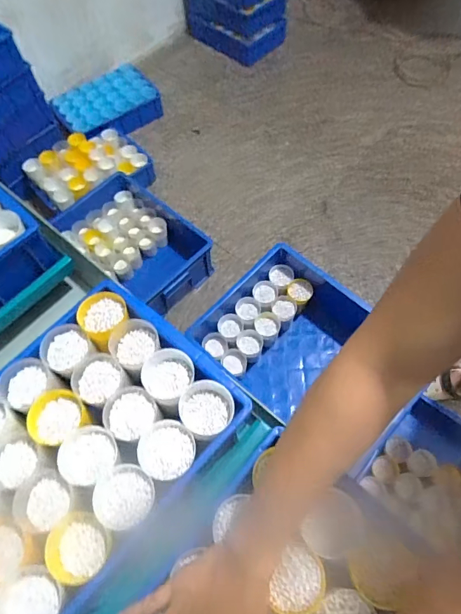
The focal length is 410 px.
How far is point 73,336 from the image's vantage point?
546 millimetres

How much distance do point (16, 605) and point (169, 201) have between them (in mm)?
1313

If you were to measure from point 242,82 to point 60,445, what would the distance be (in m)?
1.803

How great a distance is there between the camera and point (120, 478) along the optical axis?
46.0cm

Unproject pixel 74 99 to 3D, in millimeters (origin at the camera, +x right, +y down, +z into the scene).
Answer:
(-636, -848, 1679)

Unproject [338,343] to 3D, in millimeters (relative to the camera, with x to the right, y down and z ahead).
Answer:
(276, 94, 1057)

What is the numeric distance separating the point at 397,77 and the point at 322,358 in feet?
5.105

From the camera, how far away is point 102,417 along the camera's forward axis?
1.623 ft

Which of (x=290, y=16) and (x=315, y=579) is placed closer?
(x=315, y=579)

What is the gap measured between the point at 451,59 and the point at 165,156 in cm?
153.4

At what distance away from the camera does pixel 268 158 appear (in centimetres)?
160.6

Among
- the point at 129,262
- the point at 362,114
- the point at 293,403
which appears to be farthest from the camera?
the point at 362,114

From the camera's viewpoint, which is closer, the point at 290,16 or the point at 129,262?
the point at 129,262

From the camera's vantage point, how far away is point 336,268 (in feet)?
4.488

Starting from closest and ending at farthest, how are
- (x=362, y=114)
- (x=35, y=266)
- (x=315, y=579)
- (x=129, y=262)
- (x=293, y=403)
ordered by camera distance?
(x=315, y=579), (x=35, y=266), (x=293, y=403), (x=129, y=262), (x=362, y=114)

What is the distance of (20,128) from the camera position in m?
1.420

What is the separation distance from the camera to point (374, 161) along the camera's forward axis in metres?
1.631

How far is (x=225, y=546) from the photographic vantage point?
390 mm

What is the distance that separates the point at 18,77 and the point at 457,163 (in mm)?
1599

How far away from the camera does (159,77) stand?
5.949ft

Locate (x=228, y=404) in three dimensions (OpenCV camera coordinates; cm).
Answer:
(-0.2, 11.9, 50.5)

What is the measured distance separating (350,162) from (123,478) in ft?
4.940

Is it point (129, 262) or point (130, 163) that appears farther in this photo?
point (130, 163)
